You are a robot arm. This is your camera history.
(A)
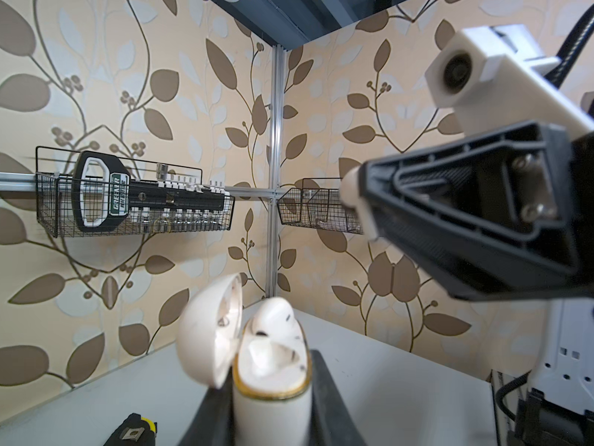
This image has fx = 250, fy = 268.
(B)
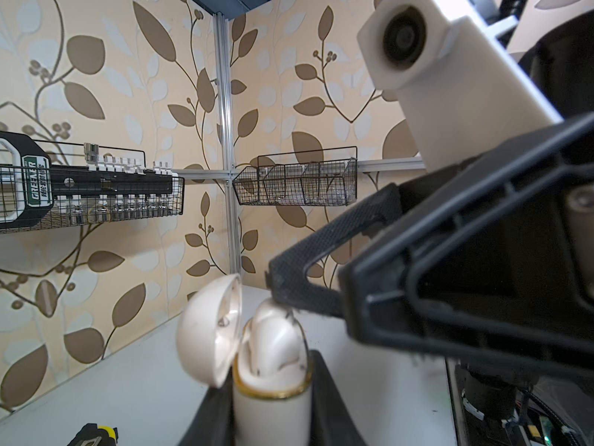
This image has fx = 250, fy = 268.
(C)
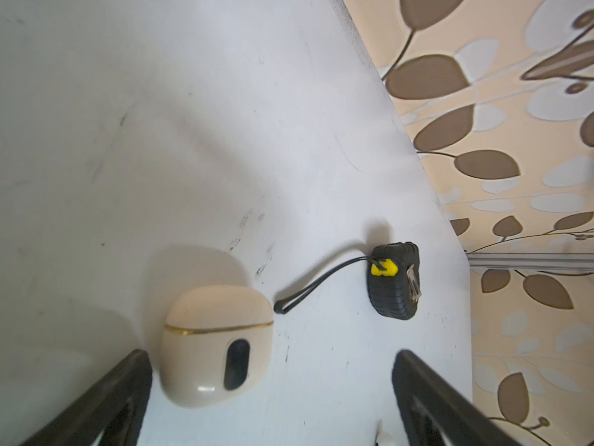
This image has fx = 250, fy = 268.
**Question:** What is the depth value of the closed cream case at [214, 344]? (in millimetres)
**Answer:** 96 millimetres

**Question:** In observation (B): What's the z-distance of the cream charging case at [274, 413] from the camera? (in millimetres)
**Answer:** 58 millimetres

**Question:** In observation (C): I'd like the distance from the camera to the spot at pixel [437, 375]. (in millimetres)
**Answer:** 84 millimetres

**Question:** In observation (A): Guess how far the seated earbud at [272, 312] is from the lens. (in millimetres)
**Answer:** 86 millimetres

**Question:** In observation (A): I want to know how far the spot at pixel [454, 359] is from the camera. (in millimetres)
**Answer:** 731 millimetres

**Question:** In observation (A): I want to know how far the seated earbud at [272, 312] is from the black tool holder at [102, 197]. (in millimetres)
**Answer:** 467 millimetres

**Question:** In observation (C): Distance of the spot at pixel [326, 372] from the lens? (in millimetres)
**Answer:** 192 millimetres

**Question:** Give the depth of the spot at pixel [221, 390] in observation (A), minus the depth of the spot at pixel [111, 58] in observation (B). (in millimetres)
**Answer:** -504 millimetres

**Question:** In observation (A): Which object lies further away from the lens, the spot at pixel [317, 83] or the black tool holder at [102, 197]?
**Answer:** The spot at pixel [317, 83]

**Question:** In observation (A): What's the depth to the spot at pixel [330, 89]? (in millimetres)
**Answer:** 892 millimetres

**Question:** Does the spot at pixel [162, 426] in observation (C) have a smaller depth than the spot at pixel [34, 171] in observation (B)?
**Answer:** Yes

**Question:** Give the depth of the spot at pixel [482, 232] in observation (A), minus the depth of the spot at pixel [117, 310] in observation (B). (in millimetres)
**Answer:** -497 millimetres

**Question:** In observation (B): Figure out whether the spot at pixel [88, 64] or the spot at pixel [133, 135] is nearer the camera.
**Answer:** The spot at pixel [88, 64]

